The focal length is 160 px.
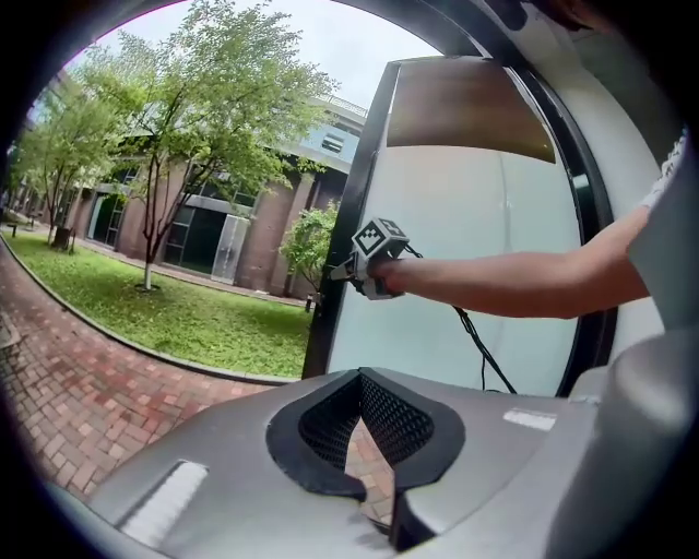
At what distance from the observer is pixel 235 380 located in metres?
1.200

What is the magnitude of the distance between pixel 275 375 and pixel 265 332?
1095 millimetres

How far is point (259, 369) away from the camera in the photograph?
1.462m

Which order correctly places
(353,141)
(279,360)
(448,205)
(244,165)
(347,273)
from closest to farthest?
(347,273) < (448,205) < (279,360) < (244,165) < (353,141)

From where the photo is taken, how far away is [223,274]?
4441 millimetres

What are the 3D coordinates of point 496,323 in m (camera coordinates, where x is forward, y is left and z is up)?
(0.422, -0.470, -0.142)

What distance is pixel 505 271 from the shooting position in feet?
0.601

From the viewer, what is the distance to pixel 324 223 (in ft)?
9.481

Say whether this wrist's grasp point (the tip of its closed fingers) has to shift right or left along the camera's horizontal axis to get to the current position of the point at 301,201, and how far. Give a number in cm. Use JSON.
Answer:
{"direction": "left", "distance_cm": 164.0}

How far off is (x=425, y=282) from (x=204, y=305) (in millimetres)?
3719

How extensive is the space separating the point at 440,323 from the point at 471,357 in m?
0.170

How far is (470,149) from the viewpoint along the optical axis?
21.96 inches

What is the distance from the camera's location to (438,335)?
1.919 ft

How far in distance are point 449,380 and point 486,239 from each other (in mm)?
547

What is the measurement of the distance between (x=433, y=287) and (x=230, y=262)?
229.94 inches

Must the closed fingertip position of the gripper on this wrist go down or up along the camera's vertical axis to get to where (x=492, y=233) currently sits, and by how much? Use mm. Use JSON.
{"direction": "up", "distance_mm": 225}

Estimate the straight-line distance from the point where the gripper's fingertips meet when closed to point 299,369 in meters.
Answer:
1.939

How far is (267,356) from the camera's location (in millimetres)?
1755

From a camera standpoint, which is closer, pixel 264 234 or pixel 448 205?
pixel 448 205

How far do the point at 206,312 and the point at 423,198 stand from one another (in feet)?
11.105

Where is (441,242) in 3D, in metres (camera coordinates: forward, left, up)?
(0.666, -0.400, 0.164)

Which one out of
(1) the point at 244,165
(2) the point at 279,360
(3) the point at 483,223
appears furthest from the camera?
(1) the point at 244,165

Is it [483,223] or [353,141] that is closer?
[483,223]

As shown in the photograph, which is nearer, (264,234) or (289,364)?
(289,364)

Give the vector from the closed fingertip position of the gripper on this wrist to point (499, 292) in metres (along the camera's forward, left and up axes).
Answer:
(0.076, -0.202, 0.036)

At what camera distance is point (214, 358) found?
4.409 feet

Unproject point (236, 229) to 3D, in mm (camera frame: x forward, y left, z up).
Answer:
(4491, 3638, 1592)
